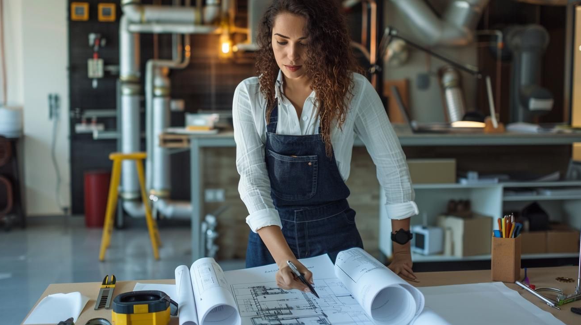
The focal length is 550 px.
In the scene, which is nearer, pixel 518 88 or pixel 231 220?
pixel 231 220

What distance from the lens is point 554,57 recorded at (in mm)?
5655

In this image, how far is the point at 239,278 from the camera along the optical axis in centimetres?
128

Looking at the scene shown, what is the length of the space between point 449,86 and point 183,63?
105 inches

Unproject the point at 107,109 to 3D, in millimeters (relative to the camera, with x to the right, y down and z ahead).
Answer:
(-1851, -533, 5510)

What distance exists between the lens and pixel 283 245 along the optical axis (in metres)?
1.25

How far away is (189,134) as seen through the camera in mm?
3905

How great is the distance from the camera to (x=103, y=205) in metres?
5.41

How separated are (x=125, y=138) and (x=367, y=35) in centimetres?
269

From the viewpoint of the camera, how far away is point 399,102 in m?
3.71

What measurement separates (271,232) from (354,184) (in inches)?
112

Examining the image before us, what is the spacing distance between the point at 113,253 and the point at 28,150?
1.76 meters

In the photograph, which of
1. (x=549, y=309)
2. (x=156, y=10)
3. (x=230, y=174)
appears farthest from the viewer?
(x=156, y=10)

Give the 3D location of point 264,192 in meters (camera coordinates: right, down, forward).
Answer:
(-0.06, 0.08, 1.35)

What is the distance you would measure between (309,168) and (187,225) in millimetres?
4376

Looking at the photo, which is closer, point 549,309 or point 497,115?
point 549,309

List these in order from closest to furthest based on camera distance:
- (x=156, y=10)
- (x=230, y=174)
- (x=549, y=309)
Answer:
(x=549, y=309)
(x=230, y=174)
(x=156, y=10)

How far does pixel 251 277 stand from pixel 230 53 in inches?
176

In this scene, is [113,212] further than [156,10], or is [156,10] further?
[156,10]

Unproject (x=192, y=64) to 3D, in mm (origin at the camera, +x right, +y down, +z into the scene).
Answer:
(-991, -996, 5546)

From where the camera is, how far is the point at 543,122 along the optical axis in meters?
5.79

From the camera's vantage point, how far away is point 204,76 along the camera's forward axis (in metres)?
5.57

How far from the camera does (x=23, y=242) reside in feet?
16.1
